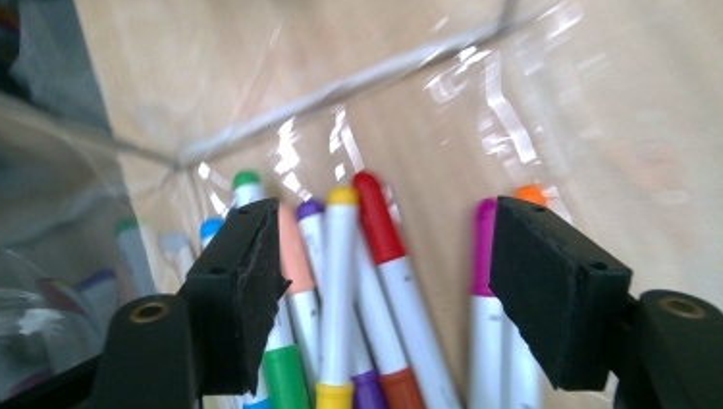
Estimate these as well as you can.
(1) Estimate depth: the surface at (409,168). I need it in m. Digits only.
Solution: 0.224
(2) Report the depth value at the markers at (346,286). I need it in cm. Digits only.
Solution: 20.5
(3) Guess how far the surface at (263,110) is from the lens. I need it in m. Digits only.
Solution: 0.238
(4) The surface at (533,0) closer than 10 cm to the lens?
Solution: no
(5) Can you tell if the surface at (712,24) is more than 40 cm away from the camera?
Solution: no
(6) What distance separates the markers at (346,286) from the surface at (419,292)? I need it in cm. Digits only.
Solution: 3.8
